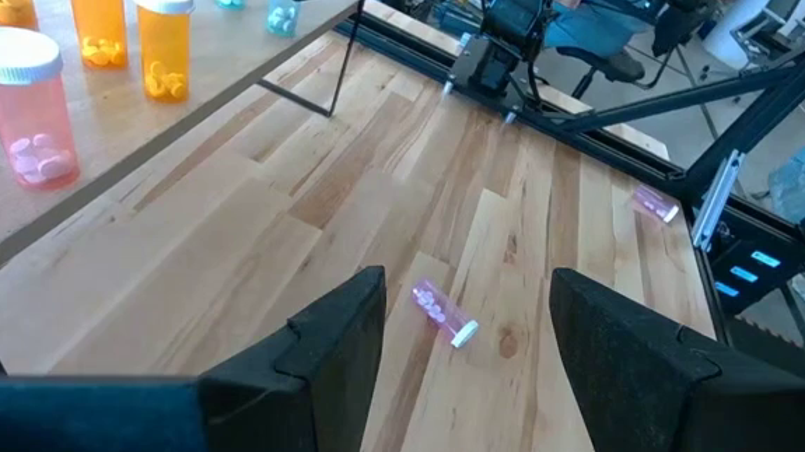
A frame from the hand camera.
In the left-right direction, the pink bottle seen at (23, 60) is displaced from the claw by 158 millimeters left.
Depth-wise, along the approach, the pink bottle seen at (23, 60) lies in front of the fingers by 72 millimeters.
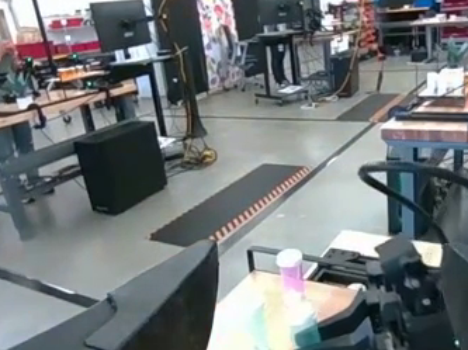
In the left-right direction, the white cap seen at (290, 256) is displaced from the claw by 20 millimeters left.
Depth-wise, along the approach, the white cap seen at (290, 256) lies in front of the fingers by 333 millimeters.
